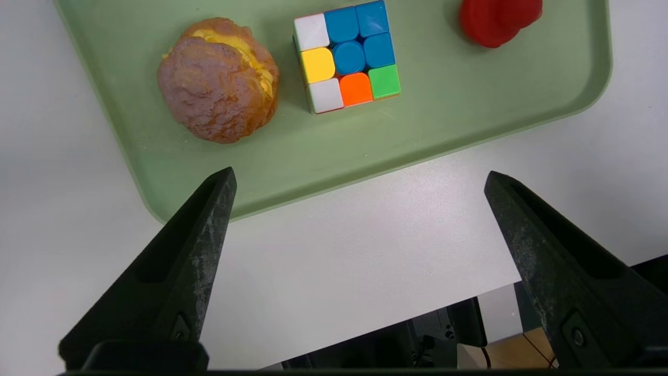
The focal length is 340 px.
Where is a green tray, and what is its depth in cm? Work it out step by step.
Pixel: (481, 93)
Endpoints: (104, 110), (581, 110)
Apparent size = 581 − 104 = 477 px
Actual size ≈ 37.2 cm
Depth = focal length × actual size ÷ apparent size = 340 × 37.2 ÷ 477 = 26.5 cm
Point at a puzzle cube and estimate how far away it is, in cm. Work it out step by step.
Pixel: (344, 50)
Endpoints: (301, 67), (392, 47)
Apparent size = √((392 − 301)² + (67 − 47)²) = 93 px
Actual size ≈ 5.7 cm
Depth = focal length × actual size ÷ apparent size = 340 × 5.7 ÷ 93 = 20.8 cm
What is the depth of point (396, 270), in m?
0.297
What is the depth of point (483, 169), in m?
0.287
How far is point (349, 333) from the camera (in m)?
0.304
